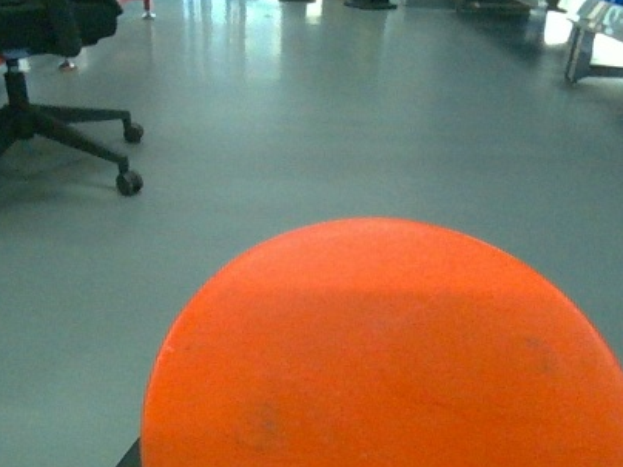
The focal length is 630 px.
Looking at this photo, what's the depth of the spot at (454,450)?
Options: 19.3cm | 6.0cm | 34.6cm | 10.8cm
6.0cm
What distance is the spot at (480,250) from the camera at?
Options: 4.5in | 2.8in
2.8in
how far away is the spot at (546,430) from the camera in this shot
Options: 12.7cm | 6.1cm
6.1cm
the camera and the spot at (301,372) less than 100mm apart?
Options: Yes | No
Yes
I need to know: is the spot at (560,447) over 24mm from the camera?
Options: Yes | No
Yes
